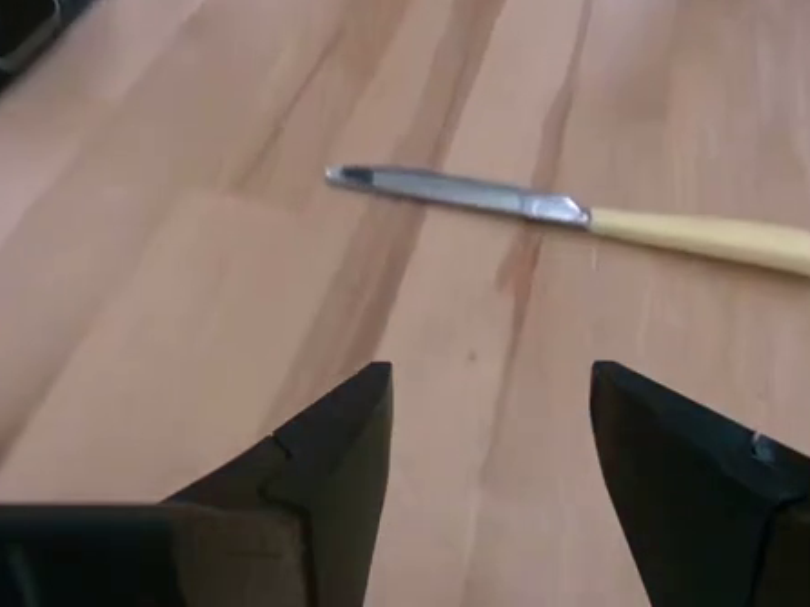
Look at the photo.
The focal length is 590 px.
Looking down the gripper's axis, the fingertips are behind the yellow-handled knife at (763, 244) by 131 mm.
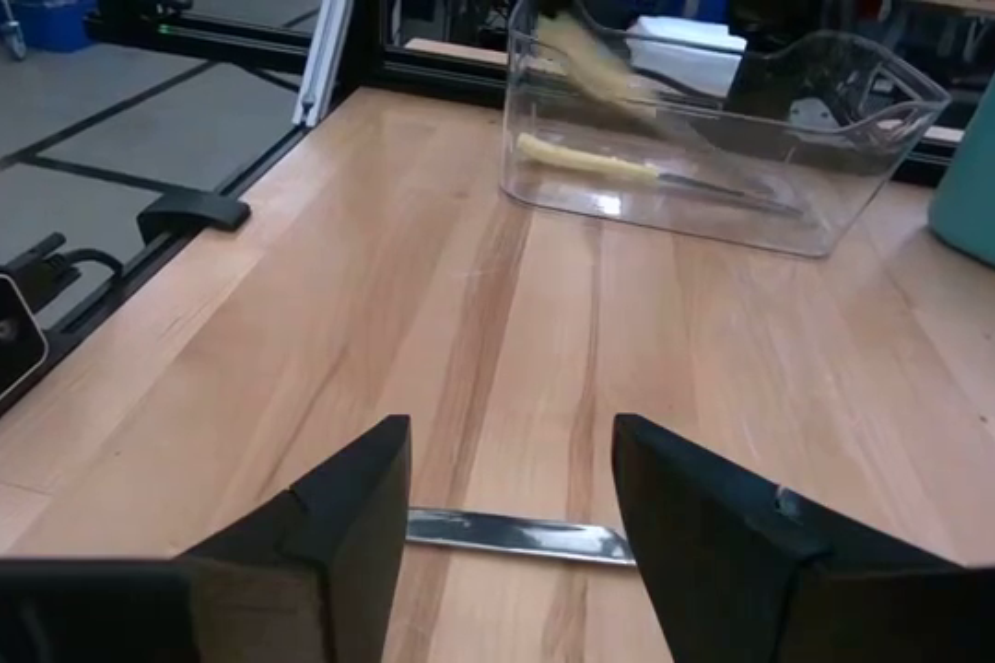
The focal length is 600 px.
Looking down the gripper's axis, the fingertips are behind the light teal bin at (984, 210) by 293 mm.
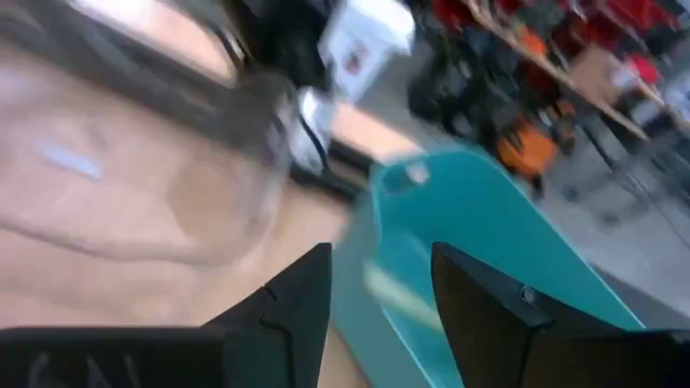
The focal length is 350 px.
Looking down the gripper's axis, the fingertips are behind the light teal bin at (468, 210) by 215 mm.
